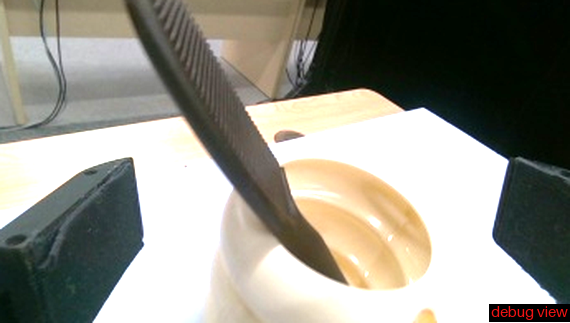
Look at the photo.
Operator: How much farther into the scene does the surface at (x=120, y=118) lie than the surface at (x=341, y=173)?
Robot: 132 centimeters
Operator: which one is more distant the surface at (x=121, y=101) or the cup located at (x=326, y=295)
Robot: the surface at (x=121, y=101)
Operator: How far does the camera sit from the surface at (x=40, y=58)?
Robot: 159 centimeters
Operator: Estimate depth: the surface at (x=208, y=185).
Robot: 30 centimeters
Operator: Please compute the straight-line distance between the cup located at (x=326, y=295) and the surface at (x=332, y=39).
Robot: 138 centimeters
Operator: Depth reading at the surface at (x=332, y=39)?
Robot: 139 centimeters
